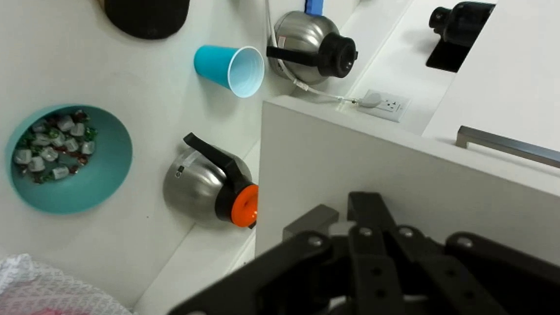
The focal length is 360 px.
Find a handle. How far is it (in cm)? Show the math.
Position in the image: (218, 158)
Edges: (192, 133), (245, 187)
Apparent size = √((245 − 192)² + (187 − 133)²) = 76 px
Real size ≈ 14.6 cm
Depth = focal length × real size / apparent size = 360 × 14.6 / 76 = 69.2 cm
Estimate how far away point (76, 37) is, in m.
0.517
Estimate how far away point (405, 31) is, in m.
1.044
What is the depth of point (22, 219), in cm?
55.5
